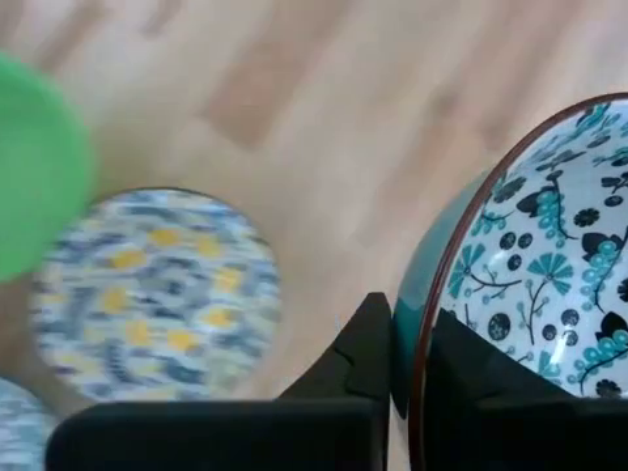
**Question:** Is pixel <565, 347> nearer the camera than pixel <399, 182>, or is it the reverse?
**Answer:** pixel <565, 347>

**Question:** How far do you reckon pixel <399, 182> is from pixel <134, 92>? No need to be exact.
**Answer:** roughly 19 cm

**Question:** between pixel <599, 21> and pixel <616, 217> which is further from camera
**Answer:** pixel <599, 21>

**Question:** which one is more distant pixel <134, 92> or pixel <627, 123>
**Answer:** pixel <134, 92>

**Question:** Along the viewing direction, how far away is pixel <534, 106>? No need to be exact.
**Answer:** roughly 36 cm

**Question:** Measure how far pixel <565, 347> and pixel <616, 217> are from each other. No need to be exact.
**Answer:** roughly 5 cm

**Question:** Now find how far pixel <599, 21> is from pixel <627, 123>. No need to be exact.
**Answer:** roughly 35 cm

